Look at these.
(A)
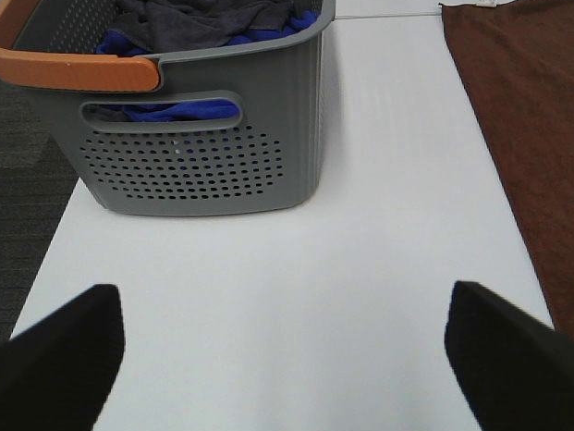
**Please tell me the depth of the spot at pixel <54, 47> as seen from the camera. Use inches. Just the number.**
16.3

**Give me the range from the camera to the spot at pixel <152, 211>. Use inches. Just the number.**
17.6

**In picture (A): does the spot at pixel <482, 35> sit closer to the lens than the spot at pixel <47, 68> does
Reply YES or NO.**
NO

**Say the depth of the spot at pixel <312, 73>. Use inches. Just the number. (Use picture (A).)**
13.1

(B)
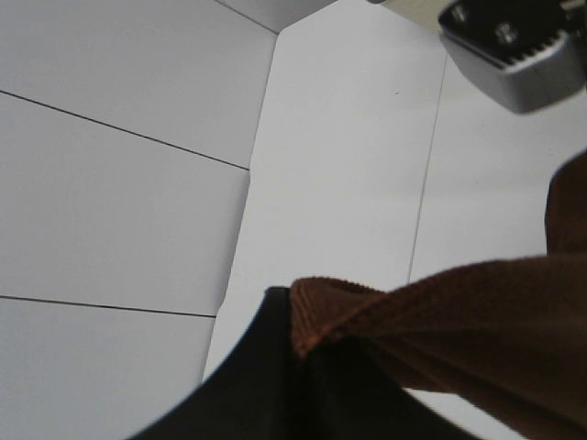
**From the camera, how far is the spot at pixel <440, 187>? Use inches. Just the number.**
27.0

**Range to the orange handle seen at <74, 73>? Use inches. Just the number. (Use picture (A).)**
12.0

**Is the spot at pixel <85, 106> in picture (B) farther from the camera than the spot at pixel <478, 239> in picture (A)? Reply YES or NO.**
YES

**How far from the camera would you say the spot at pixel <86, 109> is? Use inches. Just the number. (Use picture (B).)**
36.6

